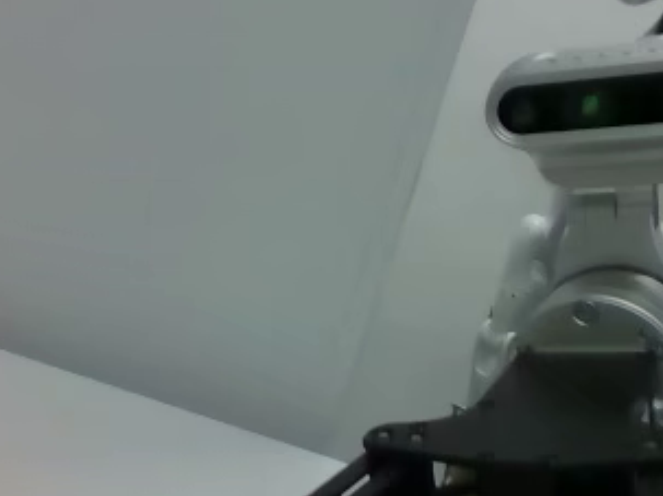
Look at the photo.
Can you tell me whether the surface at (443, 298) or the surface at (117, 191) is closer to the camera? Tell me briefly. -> The surface at (117, 191) is closest.
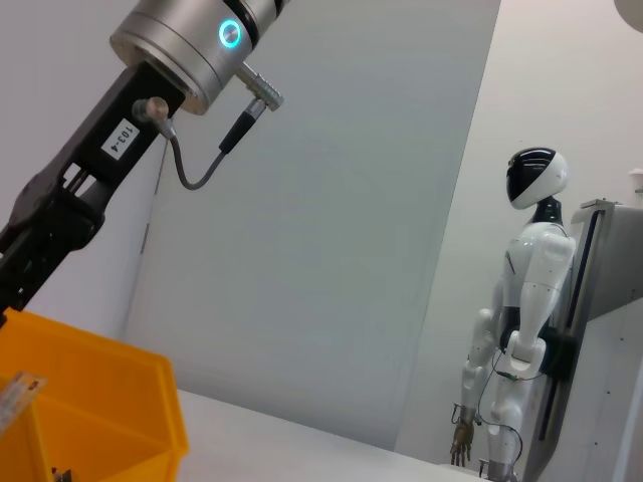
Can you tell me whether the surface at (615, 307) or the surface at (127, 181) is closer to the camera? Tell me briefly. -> The surface at (127, 181) is closest.
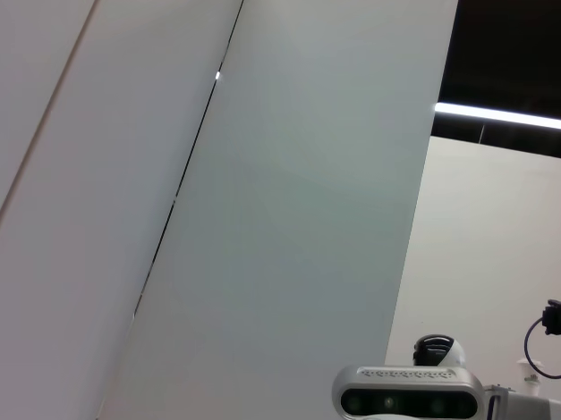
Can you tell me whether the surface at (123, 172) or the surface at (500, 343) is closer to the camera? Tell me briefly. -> The surface at (123, 172) is closest.
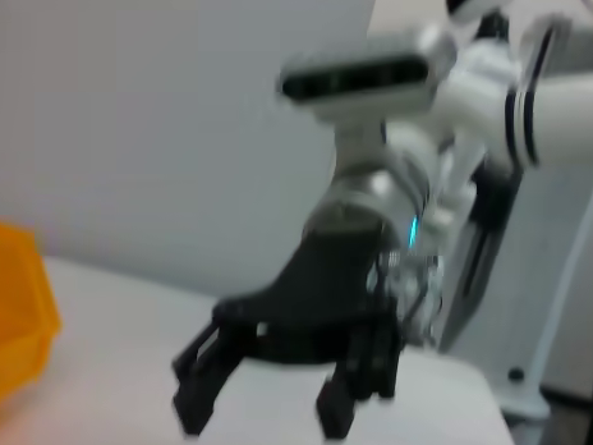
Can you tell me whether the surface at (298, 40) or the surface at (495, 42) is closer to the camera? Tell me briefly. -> The surface at (298, 40) is closest.
